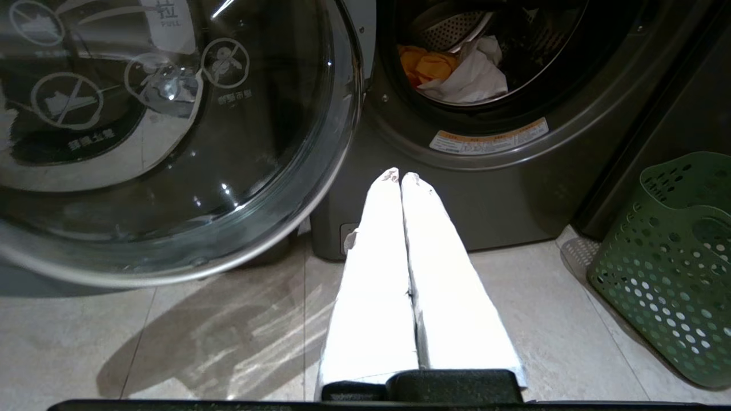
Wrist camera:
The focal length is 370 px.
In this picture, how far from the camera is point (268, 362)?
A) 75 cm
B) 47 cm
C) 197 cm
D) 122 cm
A) 75 cm
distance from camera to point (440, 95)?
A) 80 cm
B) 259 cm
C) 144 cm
A) 80 cm
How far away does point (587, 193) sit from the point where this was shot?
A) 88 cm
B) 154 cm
A) 88 cm
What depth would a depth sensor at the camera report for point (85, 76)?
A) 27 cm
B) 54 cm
B) 54 cm
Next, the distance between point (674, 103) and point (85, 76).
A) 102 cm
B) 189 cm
A) 102 cm
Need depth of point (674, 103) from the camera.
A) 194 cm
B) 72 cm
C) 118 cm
B) 72 cm
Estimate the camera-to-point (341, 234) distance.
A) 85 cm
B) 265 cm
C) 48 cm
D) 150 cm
A) 85 cm
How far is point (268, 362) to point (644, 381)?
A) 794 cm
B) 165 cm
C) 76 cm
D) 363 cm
C) 76 cm
